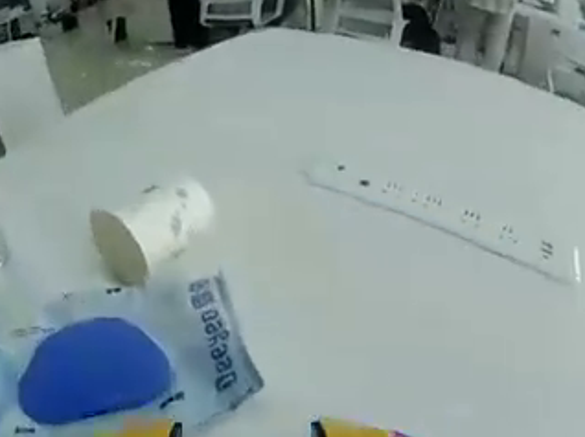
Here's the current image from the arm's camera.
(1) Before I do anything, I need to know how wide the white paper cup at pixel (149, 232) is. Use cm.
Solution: 5.1 cm.
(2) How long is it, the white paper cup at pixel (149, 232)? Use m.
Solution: 0.094 m.
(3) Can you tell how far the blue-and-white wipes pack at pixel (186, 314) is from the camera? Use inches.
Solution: 10.0 in.
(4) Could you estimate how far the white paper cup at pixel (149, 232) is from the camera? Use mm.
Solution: 261 mm.
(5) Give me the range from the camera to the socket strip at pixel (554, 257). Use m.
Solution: 0.279 m.
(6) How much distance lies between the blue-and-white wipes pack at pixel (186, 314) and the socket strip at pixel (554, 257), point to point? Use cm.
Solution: 32.8 cm.
